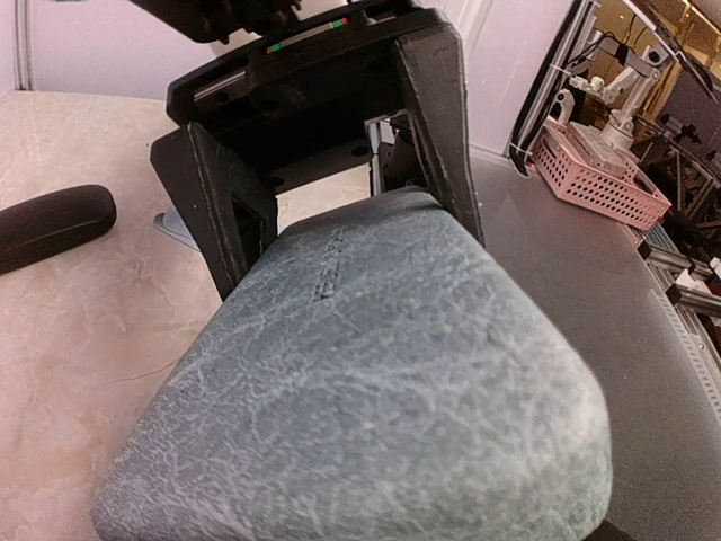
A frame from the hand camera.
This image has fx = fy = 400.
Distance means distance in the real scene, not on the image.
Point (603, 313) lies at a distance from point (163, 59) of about 80 centimetres.
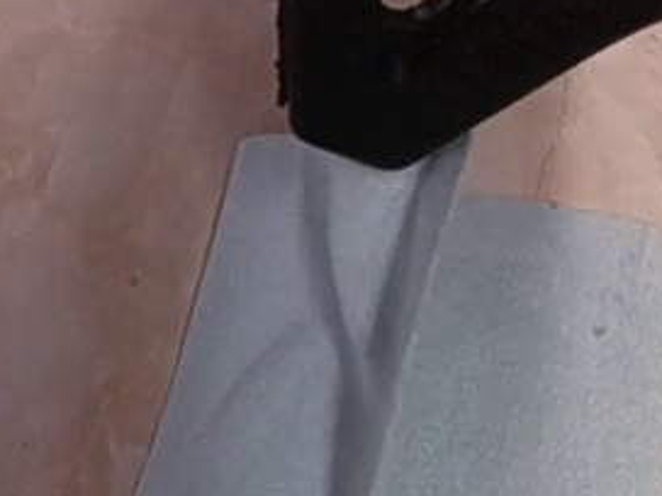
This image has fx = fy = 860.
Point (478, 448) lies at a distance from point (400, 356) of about 2 centimetres.
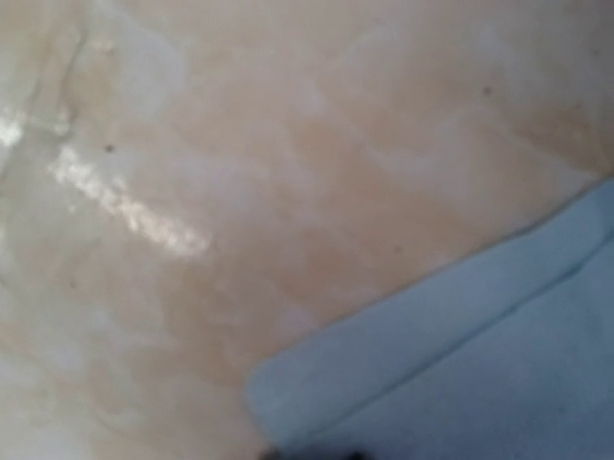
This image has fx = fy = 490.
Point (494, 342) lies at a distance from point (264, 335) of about 4 centimetres.
